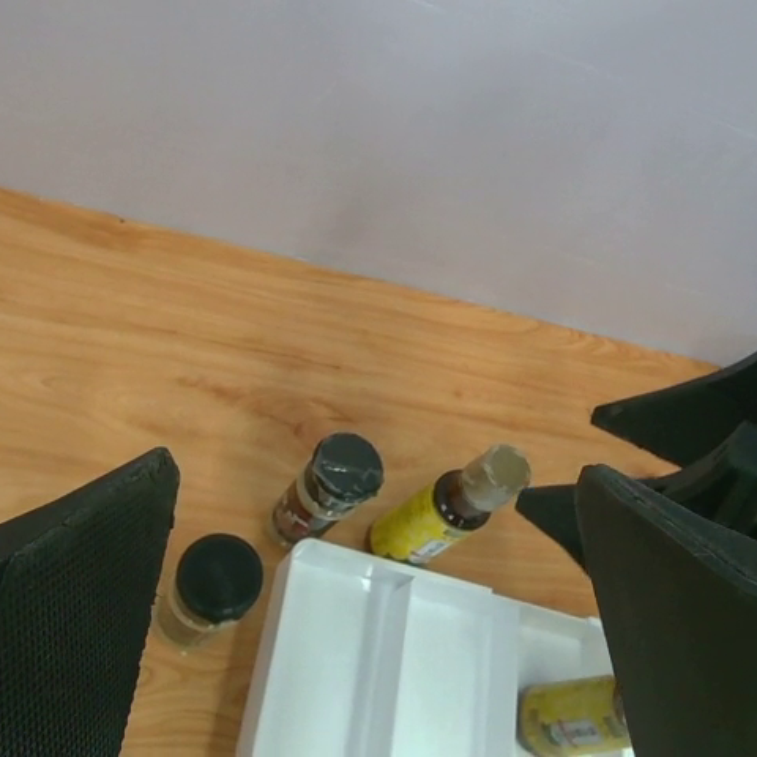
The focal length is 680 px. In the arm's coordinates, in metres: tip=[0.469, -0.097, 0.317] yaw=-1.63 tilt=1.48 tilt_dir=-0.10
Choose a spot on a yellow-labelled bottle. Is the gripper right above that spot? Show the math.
Yellow-labelled bottle: pixel (447, 511)
Where the gripper would land: (184, 696)
Error right in the picture ~ 0.113 m
Error up in the picture ~ 0.088 m
Picture right, in the arm's axes = (cos(yaw), sin(yaw)) = (cos(-1.63), sin(-1.63)) = (-0.059, -0.998)
Picture up, in the arm's axes = (-sin(yaw), cos(yaw)) = (0.998, -0.059)
Move = error right * picture right + error up * picture up = 0.113 * (-0.059, -0.998) + 0.088 * (0.998, -0.059) = (0.081, -0.118) m
Goal = tip + move = (0.469, -0.097) + (0.081, -0.118) = (0.550, -0.215) m
Length of the move = sqrt(0.081**2 + (-0.118)**2) = 0.143 m
Lined up (within 0.02 m)? 0.143 >= 0.02, so no
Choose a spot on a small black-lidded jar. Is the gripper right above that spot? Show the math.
Small black-lidded jar: pixel (339, 480)
Where the gripper would land: (184, 696)
Error right in the picture ~ 0.049 m
Error up in the picture ~ 0.094 m
Picture right, in the arm's axes = (cos(yaw), sin(yaw)) = (cos(-1.63), sin(-1.63)) = (-0.059, -0.998)
Picture up, in the arm's axes = (-sin(yaw), cos(yaw)) = (0.998, -0.059)
Move = error right * picture right + error up * picture up = 0.049 * (-0.059, -0.998) + 0.094 * (0.998, -0.059) = (0.091, -0.054) m
Goal = tip + move = (0.469, -0.097) + (0.091, -0.054) = (0.560, -0.151) m
Length of the move = sqrt(0.091**2 + (-0.054)**2) = 0.106 m
Lined up (within 0.02 m)? 0.106 >= 0.02, so no
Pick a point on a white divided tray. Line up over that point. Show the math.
White divided tray: pixel (401, 653)
Where the gripper would land: (184, 696)
Error right in the picture ~ 0.126 m
Error up in the picture ~ 0.034 m
Picture right, in the arm's axes = (cos(yaw), sin(yaw)) = (cos(-1.63), sin(-1.63)) = (-0.059, -0.998)
Picture up, in the arm's axes = (-sin(yaw), cos(yaw)) = (0.998, -0.059)
Move = error right * picture right + error up * picture up = 0.126 * (-0.059, -0.998) + 0.034 * (0.998, -0.059) = (0.026, -0.128) m
Goal = tip + move = (0.469, -0.097) + (0.026, -0.128) = (0.495, -0.225) m
Length of the move = sqrt(0.026**2 + (-0.128)**2) = 0.131 m
Lined up before the move (within 0.02 m)? 0.131 >= 0.02, so no
